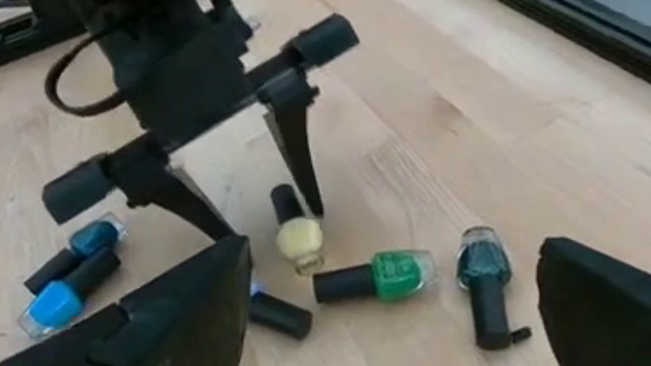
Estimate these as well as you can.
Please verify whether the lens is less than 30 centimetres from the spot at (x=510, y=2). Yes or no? No.
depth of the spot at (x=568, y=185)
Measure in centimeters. 31.4 centimetres.
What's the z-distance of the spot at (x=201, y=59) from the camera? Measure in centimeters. 25.2 centimetres.
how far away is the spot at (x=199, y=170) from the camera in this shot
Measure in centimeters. 39.6 centimetres.
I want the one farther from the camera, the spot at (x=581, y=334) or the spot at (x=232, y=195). The spot at (x=232, y=195).
